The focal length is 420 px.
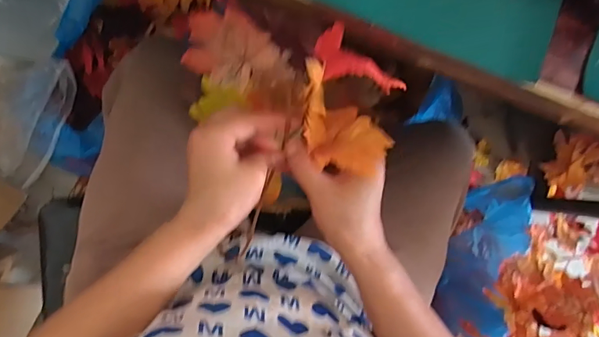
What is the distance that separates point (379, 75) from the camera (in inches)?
13.80

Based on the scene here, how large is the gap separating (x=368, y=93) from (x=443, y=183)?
28.7cm

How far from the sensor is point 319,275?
44.6cm

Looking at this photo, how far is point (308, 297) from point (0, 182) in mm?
723

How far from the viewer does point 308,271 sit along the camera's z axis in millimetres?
446

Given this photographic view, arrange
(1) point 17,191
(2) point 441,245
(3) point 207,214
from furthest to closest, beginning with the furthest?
(1) point 17,191 > (2) point 441,245 > (3) point 207,214

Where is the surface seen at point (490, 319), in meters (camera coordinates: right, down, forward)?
(0.415, 0.332, 0.961)

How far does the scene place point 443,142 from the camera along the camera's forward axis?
24.01 inches

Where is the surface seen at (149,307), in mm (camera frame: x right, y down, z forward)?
(-118, 109, 325)

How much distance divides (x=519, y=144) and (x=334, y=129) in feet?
3.304

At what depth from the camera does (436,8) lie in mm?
363

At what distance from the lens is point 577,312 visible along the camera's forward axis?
0.695m

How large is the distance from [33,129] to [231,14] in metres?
0.581

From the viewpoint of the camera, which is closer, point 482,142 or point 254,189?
point 254,189

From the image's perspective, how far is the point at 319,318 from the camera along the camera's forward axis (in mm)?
355

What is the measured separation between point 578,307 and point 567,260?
0.214m

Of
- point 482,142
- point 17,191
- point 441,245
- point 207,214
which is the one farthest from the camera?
point 482,142

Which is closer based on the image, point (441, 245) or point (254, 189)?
point (254, 189)

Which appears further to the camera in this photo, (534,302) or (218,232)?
(534,302)

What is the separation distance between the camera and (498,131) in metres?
1.209

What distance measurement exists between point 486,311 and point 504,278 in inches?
4.31

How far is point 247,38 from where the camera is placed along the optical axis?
0.391 meters

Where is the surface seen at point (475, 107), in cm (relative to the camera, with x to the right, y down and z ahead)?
(46.7, -16.3, 117.5)
